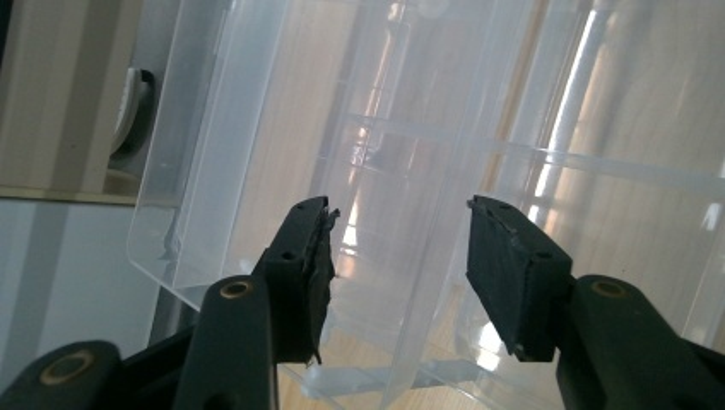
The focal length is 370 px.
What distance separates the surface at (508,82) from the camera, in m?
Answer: Depth: 0.288 meters.
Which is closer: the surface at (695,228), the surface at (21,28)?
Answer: Going with the surface at (695,228).
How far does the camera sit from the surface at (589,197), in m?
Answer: Depth: 0.255 meters.
